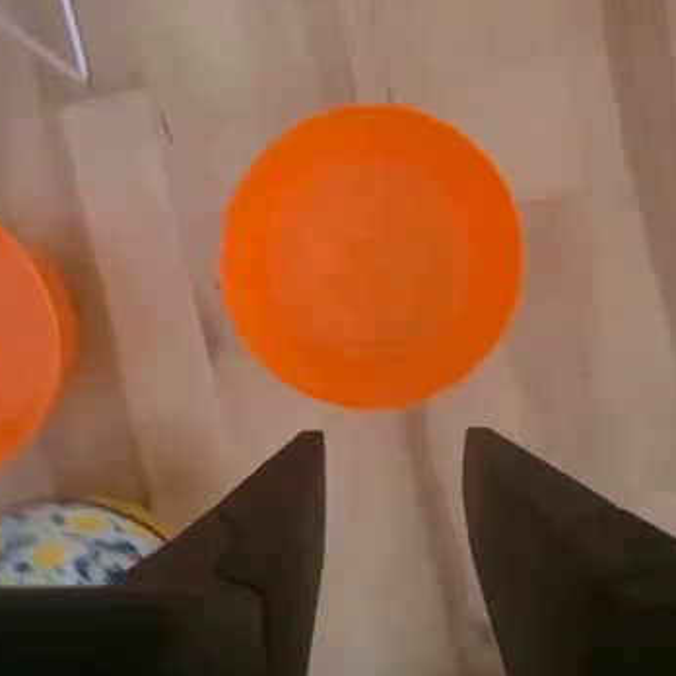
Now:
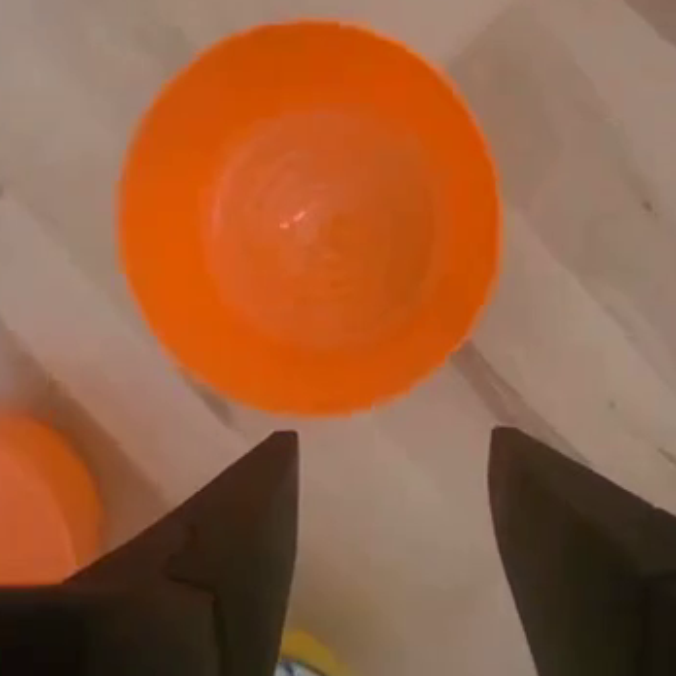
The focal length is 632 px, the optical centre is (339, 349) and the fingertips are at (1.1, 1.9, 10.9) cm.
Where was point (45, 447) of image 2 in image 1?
[63, 296]
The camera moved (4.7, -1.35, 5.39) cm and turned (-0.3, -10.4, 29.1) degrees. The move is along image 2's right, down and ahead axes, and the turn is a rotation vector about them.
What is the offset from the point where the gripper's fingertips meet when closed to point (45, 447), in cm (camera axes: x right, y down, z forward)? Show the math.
Same point in image 1: (63, 296)
Lens distortion: small
With the camera's turn undone = (63, 296) rotated by (0.3, 10.4, -29.1) degrees = (194, 401)
Parallax in x = 194 - 45 = 149 px
Pixels from centre = 194 - 339 = -145 px
Depth = (focal length * move right - pixels from centre * move ahead) / parallax = (632 * 4.7 - (-145) * 5.39) / 149 = (2970.4 - (-781.55)) / 149 = 3751.95 / 149 = 25.2 cm
Right of the camera = (x - centre x) * depth / focal length = (45 - 339) * 25.2 / 632 = -11.7 cm
Down from the camera = (y - centre y) * depth / focal length = (447 - 349) * 25.2 / 632 = 3.9 cm
Offset = (right, down, depth) - fingertips = (-11.7, 3.9, 25.2) - (1.1, 1.9, 10.9) = (-12.8, 2.0, 14.3) cm
Would the fingertips close on that exact spot? no
